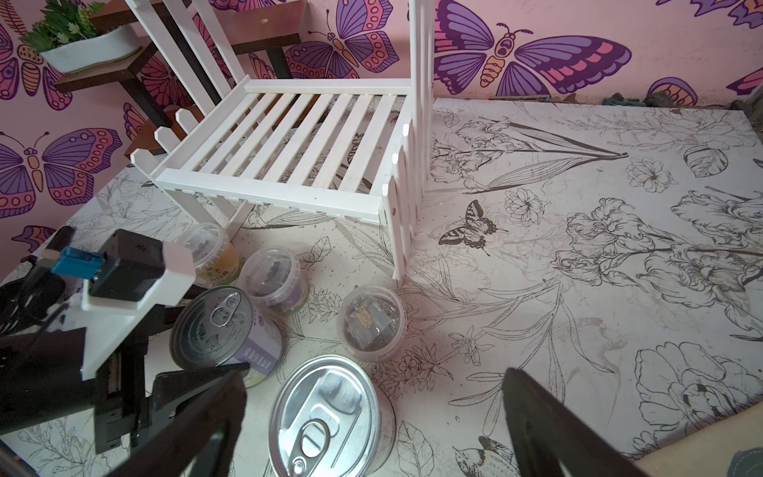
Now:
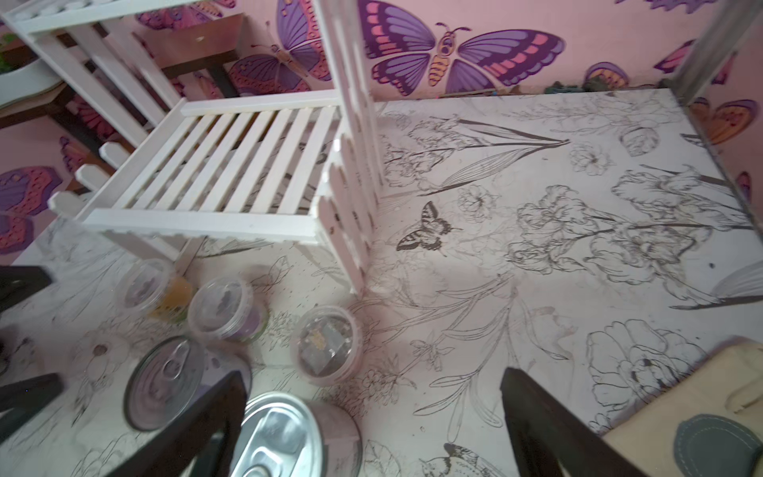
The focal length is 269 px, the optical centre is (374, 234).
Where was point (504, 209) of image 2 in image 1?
[553, 216]
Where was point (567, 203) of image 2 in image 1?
[622, 217]
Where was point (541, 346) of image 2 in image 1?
[585, 355]
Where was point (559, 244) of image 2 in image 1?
[610, 257]
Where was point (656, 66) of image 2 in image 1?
[729, 86]
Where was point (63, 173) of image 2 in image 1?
[123, 137]
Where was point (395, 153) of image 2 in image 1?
[441, 149]
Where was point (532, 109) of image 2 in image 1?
[588, 119]
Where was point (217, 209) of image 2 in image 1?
[280, 180]
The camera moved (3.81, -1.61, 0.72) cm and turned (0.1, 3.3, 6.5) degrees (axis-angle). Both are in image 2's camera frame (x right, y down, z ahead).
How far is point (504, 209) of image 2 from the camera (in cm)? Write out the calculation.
Match in image 1: (553, 216)
Lens distortion: small
Without the rotation = (553, 216) rotated by (-0.1, -3.3, -6.5) degrees = (528, 199)
Parallax in x = 528 − 504 = 24 px
Pixels from centre = 528 − 374 = 154 px
Depth = (focal length × move right − pixels from centre × move ahead) ÷ parallax = (269 × 3.81 − 154 × 0.72) ÷ 24 = (1024.89 − 110.88) ÷ 24 = 914.01 ÷ 24 = 38.1 cm
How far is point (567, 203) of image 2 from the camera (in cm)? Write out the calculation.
Match in image 1: (622, 217)
Lens distortion: small
Without the rotation = (622, 217) rotated by (-0.1, -3.3, -6.5) degrees = (591, 193)
Parallax in x = 591 − 567 = 24 px
Pixels from centre = 591 − 374 = 217 px
Depth = (focal length × move right − pixels from centre × move ahead) ÷ parallax = (269 × 3.81 − 217 × 0.72) ÷ 24 = (1024.89 − 156.24) ÷ 24 = 868.65 ÷ 24 = 36.2 cm
